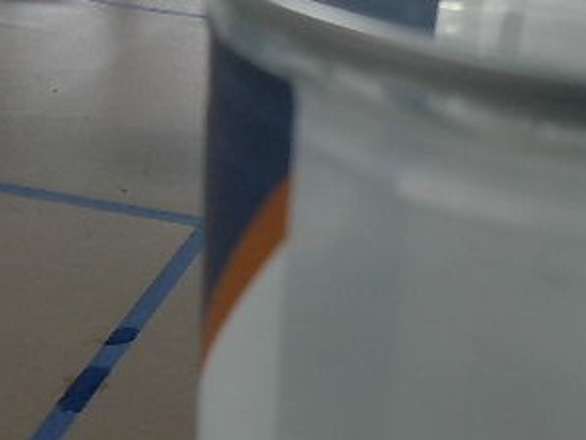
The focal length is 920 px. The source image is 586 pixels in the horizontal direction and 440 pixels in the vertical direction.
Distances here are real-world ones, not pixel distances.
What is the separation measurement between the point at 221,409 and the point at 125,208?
37.0 cm

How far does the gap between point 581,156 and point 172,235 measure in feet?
1.247

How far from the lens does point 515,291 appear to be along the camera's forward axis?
125 millimetres

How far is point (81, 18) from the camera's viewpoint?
2.726 feet

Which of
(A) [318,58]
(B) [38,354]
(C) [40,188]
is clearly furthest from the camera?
(C) [40,188]

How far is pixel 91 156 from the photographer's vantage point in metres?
0.570

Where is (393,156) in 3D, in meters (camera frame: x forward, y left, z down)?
(0.125, -0.014, -0.009)

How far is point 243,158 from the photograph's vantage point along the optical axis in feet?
0.465

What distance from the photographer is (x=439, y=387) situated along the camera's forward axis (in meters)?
0.131

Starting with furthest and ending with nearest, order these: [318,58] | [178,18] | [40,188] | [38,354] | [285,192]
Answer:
[178,18] > [40,188] > [38,354] > [285,192] > [318,58]

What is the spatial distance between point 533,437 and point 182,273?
33.4 centimetres

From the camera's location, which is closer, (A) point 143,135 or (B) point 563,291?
(B) point 563,291

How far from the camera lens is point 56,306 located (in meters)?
0.420

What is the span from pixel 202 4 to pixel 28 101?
0.311 meters

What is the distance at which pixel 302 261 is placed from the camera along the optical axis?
0.442ft

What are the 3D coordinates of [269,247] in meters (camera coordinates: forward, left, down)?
(0.139, 0.004, 0.004)

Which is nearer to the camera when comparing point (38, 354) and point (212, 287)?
point (212, 287)

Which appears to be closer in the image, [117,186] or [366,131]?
[366,131]

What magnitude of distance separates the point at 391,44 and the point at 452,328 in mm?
40

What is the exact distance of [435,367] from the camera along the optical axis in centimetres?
13.0

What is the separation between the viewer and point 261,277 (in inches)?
5.56

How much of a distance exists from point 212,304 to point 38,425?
0.220 metres

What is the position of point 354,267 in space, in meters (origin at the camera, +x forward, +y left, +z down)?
(0.130, -0.009, 0.007)
